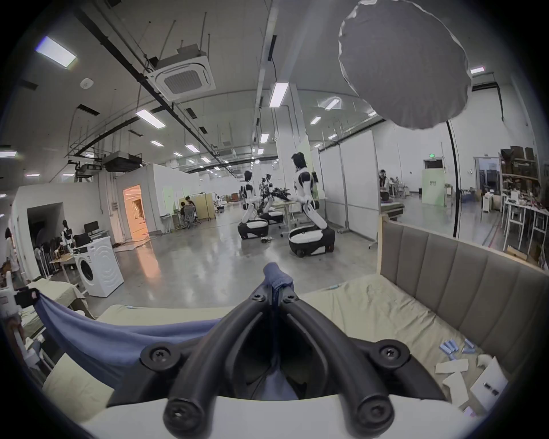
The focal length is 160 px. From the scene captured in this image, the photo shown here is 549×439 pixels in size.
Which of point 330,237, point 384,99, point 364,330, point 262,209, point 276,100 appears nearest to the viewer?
point 364,330

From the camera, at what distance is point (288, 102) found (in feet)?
17.63

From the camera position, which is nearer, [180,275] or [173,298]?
[173,298]

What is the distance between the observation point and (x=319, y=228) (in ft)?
8.38

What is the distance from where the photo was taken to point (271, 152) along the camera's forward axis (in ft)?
27.63

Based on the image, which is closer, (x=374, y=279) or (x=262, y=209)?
(x=374, y=279)

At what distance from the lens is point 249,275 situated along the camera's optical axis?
2137 mm

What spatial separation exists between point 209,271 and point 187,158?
767.7 centimetres

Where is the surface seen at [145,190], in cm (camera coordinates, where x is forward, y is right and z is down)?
(569.8, -574.4, -132.0)

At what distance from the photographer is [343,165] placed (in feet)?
9.64

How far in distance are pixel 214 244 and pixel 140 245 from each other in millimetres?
3332

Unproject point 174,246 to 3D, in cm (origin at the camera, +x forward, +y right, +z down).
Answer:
(406.8, -286.0, 77.3)

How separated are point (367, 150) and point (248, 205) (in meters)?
2.80

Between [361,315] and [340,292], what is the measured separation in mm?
221

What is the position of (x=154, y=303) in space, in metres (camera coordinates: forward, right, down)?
(1.499, -1.506, 1.048)

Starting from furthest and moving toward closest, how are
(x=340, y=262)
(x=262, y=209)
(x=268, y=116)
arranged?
1. (x=268, y=116)
2. (x=262, y=209)
3. (x=340, y=262)

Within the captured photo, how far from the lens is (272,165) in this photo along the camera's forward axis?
844.9 cm

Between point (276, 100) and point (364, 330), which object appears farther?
point (276, 100)

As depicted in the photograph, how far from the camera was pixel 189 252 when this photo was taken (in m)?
3.48

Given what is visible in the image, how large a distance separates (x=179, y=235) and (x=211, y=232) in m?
1.54

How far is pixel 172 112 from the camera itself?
10.656ft

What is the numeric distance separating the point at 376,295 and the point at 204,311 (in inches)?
37.54

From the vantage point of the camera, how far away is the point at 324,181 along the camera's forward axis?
3.94 m
